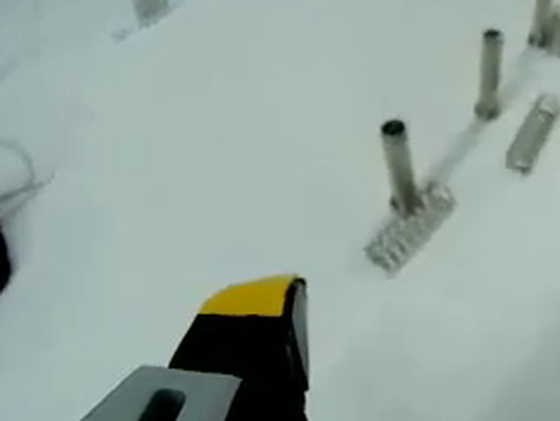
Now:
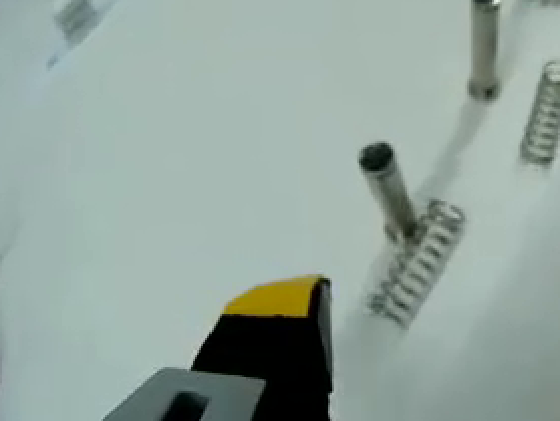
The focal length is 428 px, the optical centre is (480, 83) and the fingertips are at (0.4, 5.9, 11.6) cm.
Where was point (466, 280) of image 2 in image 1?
[449, 248]
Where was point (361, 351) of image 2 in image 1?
[351, 291]
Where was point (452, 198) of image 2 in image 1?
[446, 184]
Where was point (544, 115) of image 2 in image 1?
[530, 136]
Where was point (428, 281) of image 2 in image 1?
[416, 242]
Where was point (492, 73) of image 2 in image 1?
[494, 99]
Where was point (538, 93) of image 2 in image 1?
[528, 118]
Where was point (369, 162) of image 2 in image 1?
[388, 128]
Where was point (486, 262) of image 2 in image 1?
[466, 237]
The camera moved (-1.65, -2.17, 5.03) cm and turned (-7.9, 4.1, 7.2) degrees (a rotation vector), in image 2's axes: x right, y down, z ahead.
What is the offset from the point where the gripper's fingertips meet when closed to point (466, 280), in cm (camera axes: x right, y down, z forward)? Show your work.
In image 1: (449, 248)
Lens distortion: significant, but it mostly cancels in the depth
Corrected for the turn = (449, 248) rotated by (7.9, -4.1, -7.2) degrees = (437, 188)
Disparity in y = 188 - 280 = -92 px
Pixels from centre = 188 - 83 = 105 px
Depth = (focal length * move down - pixels from centre * move ahead) / disparity = (428 * (-2.17) - 105 * 5.03) / (-92) = (-928.76 - 528.15) / (-92) = -1456.91 / (-92) = 15.8 cm
Right of the camera ~ -0.5 cm
Down from the camera ~ 7.9 cm
Offset = (right, down, depth) - fingertips = (-0.5, 7.9, 15.8) - (0.4, 5.9, 11.6) = (-0.9, 2.0, 4.2) cm
Between the fingers? no
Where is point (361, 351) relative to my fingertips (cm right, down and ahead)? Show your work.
In image 1: (351, 291)
Lens distortion: too large to triangulate
Depth ~ 13.1 cm
Right of the camera ~ -4.4 cm
Down from the camera ~ 9.9 cm
Offset = (right, down, depth) - fingertips = (-4.4, 9.9, 13.1) - (0.4, 5.9, 11.6) = (-4.8, 4.0, 1.5) cm
Between the fingers? no
